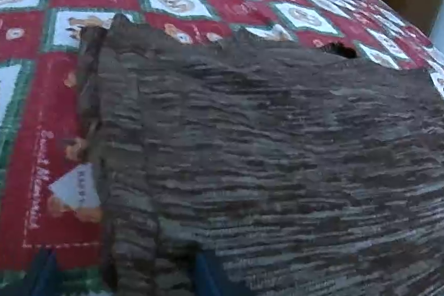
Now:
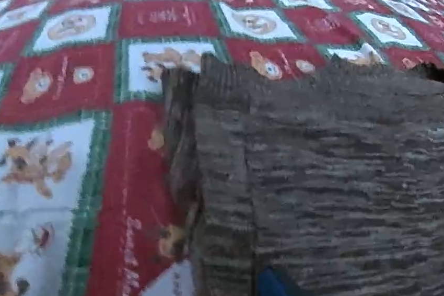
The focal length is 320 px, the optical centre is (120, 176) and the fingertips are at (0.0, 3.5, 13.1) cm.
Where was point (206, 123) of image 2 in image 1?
[107, 60]
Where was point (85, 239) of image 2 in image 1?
[5, 148]
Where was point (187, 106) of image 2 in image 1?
[97, 53]
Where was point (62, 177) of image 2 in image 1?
out of view
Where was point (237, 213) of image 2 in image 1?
[128, 117]
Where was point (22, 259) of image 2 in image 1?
out of view
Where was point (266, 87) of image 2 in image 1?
[165, 40]
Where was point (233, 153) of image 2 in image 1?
[127, 81]
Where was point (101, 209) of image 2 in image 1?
[20, 127]
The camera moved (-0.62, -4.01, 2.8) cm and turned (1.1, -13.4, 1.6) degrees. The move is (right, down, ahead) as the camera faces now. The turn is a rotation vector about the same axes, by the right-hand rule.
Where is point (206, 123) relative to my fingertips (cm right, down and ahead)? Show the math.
Match in image 1: (107, 60)
Lens distortion: small
With the camera's turn undone = (107, 60) rotated by (-1.1, 13.4, -1.6) degrees = (179, 64)
Shift in y = 64 - 123 = -59 px
Pixels from centre = 64 - 176 = -112 px
Depth = (focal length * move down - pixels from centre * move ahead) / shift = (320 * (-4.01) - (-112) * 2.8) / (-59) = (-1283.2 - (-313.6)) / (-59) = -969.6 / (-59) = 16.4 cm
Right of the camera: about 4.6 cm
Down from the camera: about -2.8 cm
Offset = (right, down, depth) - fingertips = (4.6, -2.8, 16.4) - (0.0, 3.5, 13.1) = (4.6, -6.3, 3.3) cm
Between the fingers? no
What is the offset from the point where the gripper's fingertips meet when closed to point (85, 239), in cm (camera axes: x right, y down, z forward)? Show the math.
Match in image 1: (5, 148)
Lens distortion: small
With the camera's turn undone = (5, 148) rotated by (-1.1, 13.4, -1.6) degrees = (84, 158)
Shift in y = 158 - 239 = -81 px
Pixels from centre = 158 - 176 = -18 px
Depth = (focal length * move down - pixels from centre * move ahead) / shift = (320 * (-4.01) - (-18) * 2.8) / (-81) = (-1283.2 - (-50.4)) / (-81) = -1232.8 / (-81) = 15.2 cm
Right of the camera = (x - centre x) * depth / focal length = (85 - 120) * 15.2 / 320 = -1.7 cm
Down from the camera = (y - centre y) * depth / focal length = (239 - 176) * 15.2 / 320 = 3.0 cm
Offset = (right, down, depth) - fingertips = (-1.7, 3.0, 15.2) - (0.0, 3.5, 13.1) = (-1.7, -0.5, 2.1) cm
Between the fingers? no
